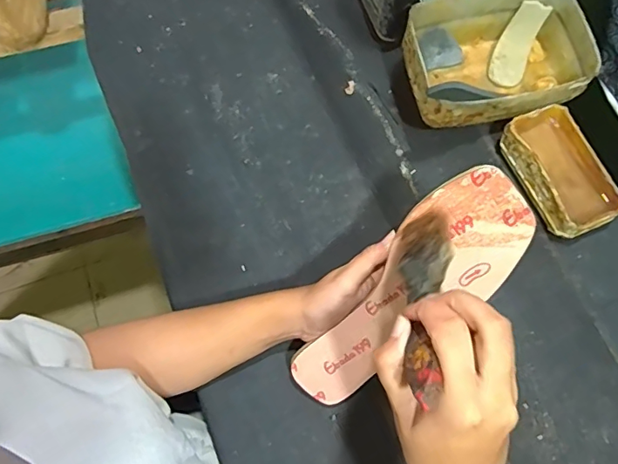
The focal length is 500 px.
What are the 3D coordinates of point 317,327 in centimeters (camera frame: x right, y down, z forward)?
(0.7, 7.7, 40.3)

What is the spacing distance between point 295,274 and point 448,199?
18.7cm

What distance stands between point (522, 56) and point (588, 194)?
170 mm

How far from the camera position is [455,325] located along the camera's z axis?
242 millimetres

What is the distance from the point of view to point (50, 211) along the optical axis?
783 mm

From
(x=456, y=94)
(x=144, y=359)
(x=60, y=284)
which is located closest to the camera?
(x=144, y=359)

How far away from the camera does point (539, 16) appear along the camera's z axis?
52.5 cm

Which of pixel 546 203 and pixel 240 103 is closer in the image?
pixel 546 203

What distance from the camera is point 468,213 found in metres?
0.350

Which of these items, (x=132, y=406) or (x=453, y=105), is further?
(x=453, y=105)

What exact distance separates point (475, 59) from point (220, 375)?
430 mm

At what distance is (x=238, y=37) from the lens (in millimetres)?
573

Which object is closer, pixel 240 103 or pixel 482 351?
pixel 482 351

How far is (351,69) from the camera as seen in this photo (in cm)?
60.0

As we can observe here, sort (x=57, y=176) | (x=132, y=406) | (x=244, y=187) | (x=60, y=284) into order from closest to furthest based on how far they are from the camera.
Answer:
1. (x=132, y=406)
2. (x=244, y=187)
3. (x=57, y=176)
4. (x=60, y=284)

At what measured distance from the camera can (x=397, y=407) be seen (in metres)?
0.269

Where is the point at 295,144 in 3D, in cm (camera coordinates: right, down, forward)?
(-1.4, -9.2, 52.5)

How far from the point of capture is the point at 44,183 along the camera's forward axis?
0.799 metres

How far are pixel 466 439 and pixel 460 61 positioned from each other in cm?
43.5

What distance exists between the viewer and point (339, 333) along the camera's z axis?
0.409m

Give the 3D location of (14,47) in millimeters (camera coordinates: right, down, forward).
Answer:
(-344, -215, 596)

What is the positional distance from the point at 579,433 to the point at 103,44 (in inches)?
24.99

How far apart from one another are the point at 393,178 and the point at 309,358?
0.226 metres
